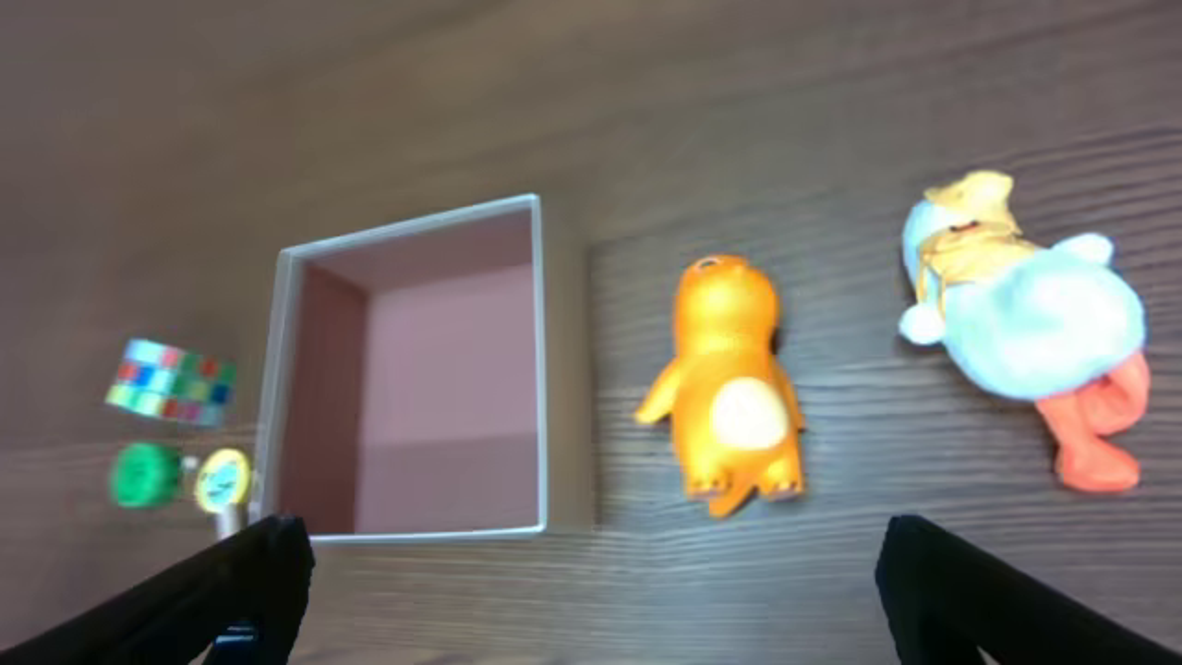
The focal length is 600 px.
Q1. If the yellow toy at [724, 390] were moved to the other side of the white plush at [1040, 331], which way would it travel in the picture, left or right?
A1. Right

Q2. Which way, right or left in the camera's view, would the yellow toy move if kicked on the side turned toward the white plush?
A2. Left

